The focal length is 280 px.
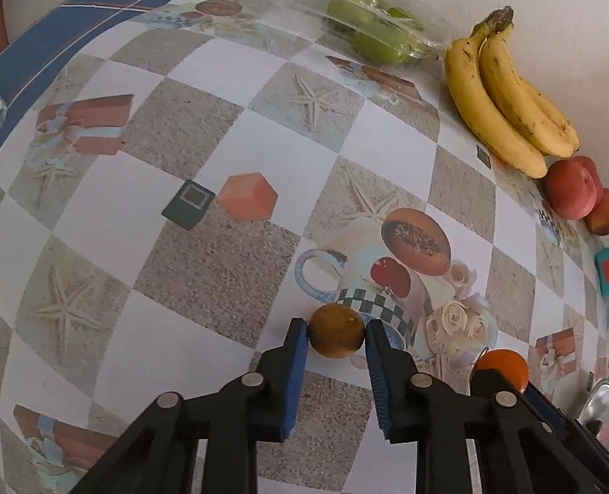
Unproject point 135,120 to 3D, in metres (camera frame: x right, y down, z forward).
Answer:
(-0.109, -0.079, 0.142)

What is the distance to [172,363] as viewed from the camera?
0.112 meters

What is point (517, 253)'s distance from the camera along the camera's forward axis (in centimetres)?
18.8

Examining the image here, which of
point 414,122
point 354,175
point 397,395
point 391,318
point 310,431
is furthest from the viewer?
point 414,122

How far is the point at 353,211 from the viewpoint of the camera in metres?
0.160

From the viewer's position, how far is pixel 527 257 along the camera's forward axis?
19.0 cm

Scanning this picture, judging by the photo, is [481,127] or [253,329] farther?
[481,127]

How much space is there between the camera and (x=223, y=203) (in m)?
0.142

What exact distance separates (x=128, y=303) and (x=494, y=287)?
0.230 m

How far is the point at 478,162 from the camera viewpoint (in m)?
0.208

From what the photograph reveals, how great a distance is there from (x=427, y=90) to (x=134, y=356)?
316 millimetres

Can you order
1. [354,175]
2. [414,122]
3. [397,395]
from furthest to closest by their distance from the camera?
[414,122] → [354,175] → [397,395]

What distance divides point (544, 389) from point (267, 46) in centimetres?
37.9

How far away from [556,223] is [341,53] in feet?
0.987

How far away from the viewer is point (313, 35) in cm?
21.8

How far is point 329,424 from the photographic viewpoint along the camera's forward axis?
0.119m

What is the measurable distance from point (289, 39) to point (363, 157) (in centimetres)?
14.1

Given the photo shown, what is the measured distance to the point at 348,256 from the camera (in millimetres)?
151

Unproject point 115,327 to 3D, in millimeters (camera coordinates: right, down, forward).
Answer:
(-91, 37, 109)

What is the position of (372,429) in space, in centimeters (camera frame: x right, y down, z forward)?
(3.3, 9.5, 12.2)

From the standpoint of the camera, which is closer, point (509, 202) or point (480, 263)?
point (480, 263)

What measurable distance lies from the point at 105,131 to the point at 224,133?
0.267 feet
